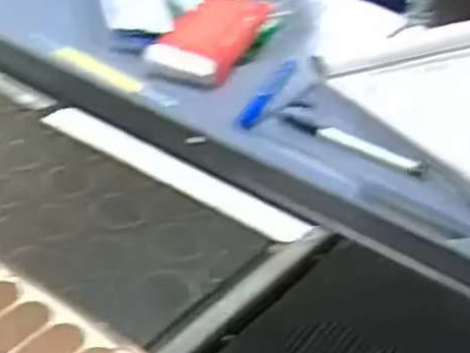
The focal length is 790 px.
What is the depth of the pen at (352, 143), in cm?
66.4
